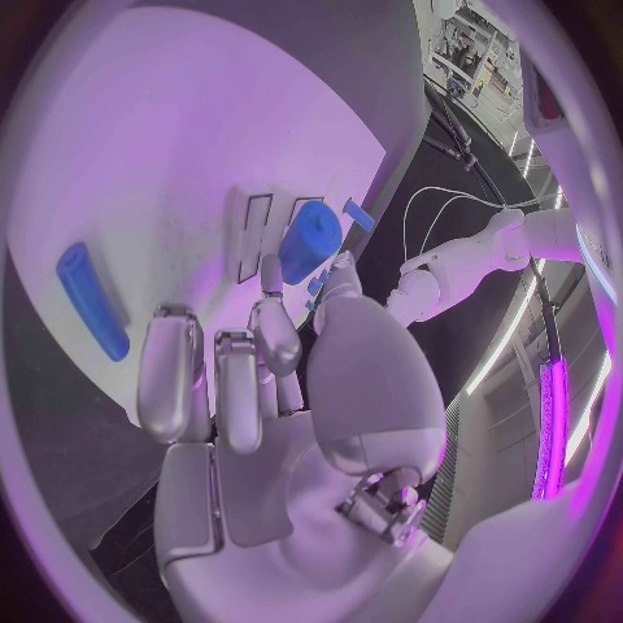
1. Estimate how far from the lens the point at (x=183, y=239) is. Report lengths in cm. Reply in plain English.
Its depth is about 7.7cm.
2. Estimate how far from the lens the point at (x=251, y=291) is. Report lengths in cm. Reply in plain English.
Its depth is about 16.8cm.
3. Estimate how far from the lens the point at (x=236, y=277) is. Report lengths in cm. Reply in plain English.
Its depth is about 11.9cm.
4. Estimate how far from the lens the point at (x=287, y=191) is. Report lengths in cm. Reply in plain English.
Its depth is about 12.3cm.
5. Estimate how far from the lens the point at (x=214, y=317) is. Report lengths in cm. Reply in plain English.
Its depth is about 14.0cm.
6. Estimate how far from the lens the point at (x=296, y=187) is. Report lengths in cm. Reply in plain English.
Its depth is about 12.8cm.
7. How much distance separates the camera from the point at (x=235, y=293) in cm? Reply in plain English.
Somewhere near 14.8cm.
